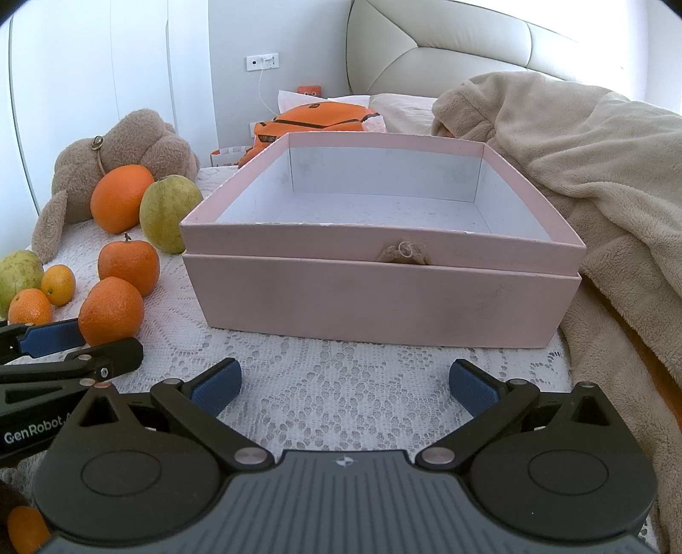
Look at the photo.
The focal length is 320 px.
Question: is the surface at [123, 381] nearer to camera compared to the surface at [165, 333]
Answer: yep

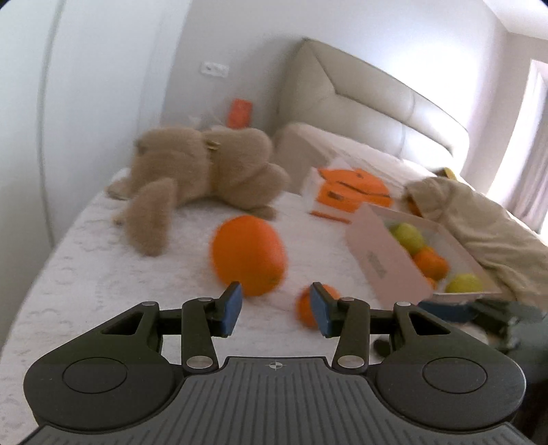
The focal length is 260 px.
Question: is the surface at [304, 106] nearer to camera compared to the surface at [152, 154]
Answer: nope

